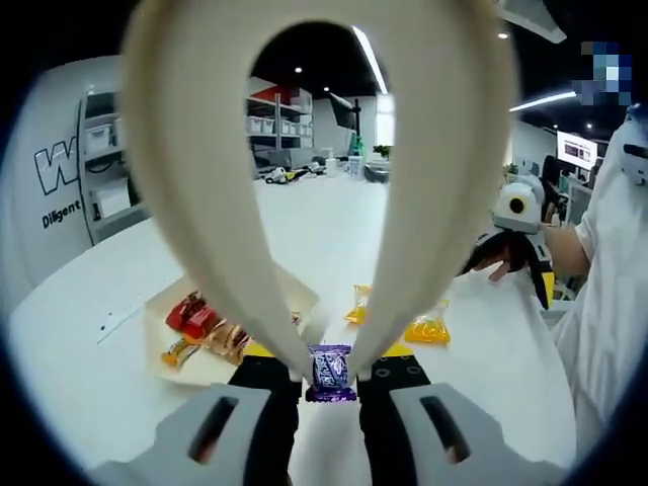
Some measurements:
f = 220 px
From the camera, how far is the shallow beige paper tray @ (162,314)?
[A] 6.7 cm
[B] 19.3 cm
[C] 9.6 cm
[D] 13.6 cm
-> B
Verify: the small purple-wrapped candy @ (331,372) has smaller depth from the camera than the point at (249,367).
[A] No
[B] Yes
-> A
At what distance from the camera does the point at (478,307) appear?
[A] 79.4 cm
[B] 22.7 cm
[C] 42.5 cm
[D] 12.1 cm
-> B
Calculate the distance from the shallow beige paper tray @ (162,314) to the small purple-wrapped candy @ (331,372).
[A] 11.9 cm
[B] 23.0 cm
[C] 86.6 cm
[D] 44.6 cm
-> B
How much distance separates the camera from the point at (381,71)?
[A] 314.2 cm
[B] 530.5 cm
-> A
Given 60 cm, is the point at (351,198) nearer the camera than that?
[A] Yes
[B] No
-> B
